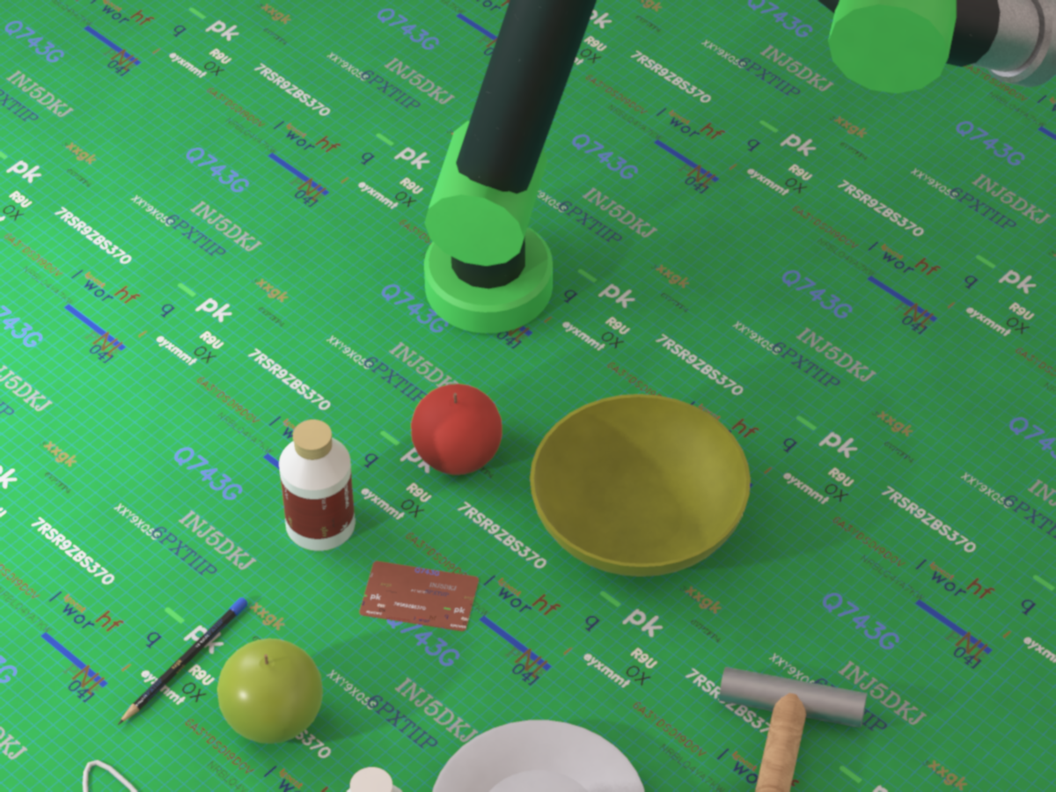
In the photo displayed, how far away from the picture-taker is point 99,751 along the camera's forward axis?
7.899 ft

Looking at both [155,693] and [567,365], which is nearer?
[155,693]

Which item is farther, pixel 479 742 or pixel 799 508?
pixel 799 508

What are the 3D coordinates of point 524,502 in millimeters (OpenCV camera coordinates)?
(-2, 86, 2559)

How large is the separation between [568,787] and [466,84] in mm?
761

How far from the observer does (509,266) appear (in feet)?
8.69

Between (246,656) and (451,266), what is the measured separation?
45.4 centimetres

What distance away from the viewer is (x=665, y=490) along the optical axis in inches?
100.82

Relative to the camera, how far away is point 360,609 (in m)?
2.49

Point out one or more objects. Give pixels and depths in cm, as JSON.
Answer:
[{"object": "pencil", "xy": [186, 657], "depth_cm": 245.3}, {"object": "card", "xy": [419, 596], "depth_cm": 249.9}]

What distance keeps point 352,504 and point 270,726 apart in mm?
229

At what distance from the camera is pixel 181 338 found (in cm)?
267.5

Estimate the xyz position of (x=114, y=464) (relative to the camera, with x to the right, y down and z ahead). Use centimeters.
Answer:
(-33.9, 5.6, 258.8)

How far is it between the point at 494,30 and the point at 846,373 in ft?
1.68

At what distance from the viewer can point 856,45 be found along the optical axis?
2194mm

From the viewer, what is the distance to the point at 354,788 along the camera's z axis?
7.346 feet

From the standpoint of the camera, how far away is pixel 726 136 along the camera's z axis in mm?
2823

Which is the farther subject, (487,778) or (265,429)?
(265,429)
